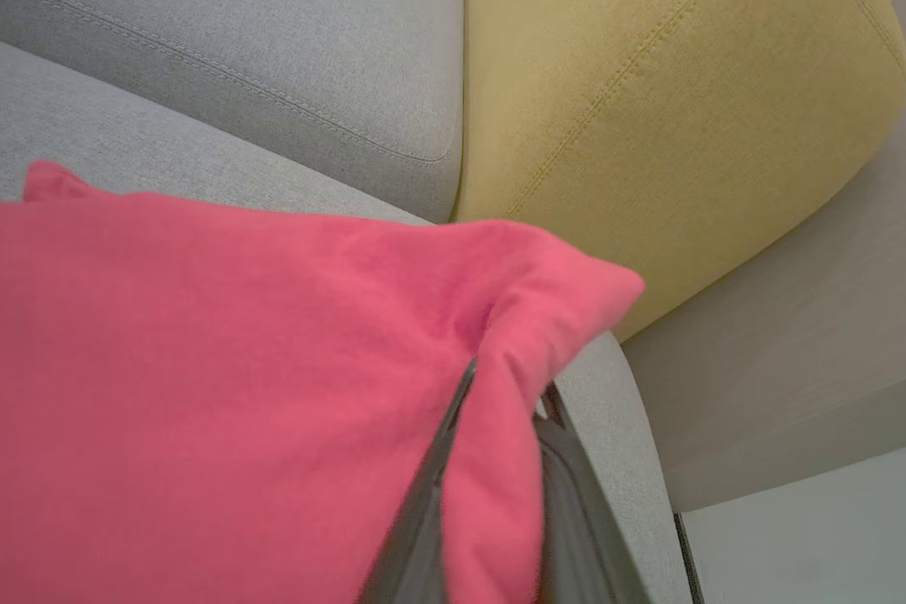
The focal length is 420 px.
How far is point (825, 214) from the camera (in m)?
0.436
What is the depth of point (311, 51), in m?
0.393
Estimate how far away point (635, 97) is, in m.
0.328
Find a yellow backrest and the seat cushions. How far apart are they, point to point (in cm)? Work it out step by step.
Yellow backrest: at (650, 124), depth ≈ 33.9 cm
Seat cushions: at (299, 73), depth ≈ 37.5 cm
Difference across the image ≈ 31.5 cm
Depth difference = 37.5 - 33.9 = 3.6 cm
Distance = √(difference across the image² + depth difference²) = √(31.5² + 3.6²) = 31.7 cm
